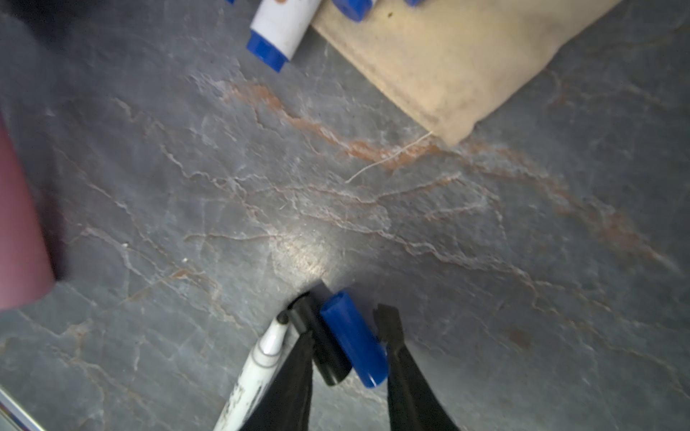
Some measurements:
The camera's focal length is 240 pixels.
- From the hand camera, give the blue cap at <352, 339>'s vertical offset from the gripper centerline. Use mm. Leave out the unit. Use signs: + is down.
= -2
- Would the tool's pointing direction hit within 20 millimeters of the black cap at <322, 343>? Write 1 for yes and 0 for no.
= 1
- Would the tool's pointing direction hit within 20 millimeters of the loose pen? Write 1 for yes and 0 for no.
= 0
